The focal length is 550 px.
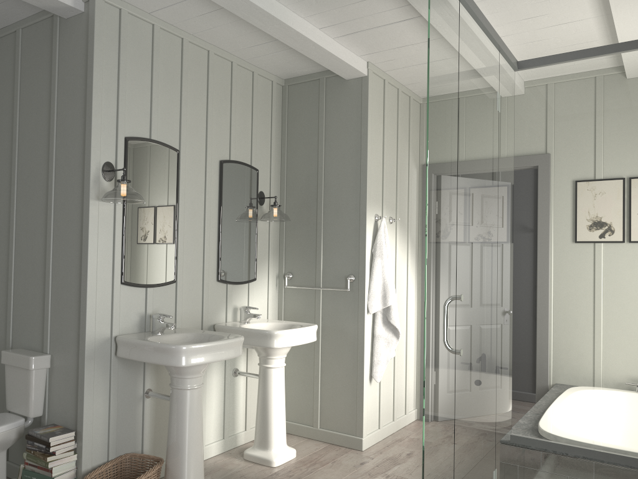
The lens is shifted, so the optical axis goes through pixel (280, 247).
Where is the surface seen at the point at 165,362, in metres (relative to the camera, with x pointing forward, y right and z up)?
(2.81, -0.59, -0.58)

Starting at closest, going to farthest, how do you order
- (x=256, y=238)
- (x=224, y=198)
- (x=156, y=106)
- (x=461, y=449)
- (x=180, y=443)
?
(x=461, y=449)
(x=180, y=443)
(x=156, y=106)
(x=224, y=198)
(x=256, y=238)

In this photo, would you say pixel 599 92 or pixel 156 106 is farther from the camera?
pixel 156 106

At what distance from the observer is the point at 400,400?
14.7 ft

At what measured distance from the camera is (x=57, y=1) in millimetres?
2921

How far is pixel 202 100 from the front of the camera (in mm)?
3658

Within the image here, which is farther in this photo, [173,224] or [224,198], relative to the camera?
[224,198]

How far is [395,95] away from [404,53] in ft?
1.95

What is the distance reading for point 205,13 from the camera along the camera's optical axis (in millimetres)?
3240

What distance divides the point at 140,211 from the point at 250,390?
5.36ft

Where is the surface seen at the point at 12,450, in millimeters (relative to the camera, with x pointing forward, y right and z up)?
(3316, -1617, -1218)

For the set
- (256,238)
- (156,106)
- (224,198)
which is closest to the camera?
(156,106)

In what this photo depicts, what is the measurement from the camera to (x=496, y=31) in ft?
5.47

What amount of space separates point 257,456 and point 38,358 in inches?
60.2

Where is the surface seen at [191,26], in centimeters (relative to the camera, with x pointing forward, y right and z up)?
(343, -55, 138)

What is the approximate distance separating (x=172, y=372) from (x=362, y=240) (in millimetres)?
1688

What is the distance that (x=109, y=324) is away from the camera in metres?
3.05

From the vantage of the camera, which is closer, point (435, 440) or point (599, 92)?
point (599, 92)

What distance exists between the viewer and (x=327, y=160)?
4160 mm

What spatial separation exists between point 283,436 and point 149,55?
257 centimetres

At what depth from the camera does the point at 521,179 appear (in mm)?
1614

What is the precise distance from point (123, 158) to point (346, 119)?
1739mm

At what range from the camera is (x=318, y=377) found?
163 inches
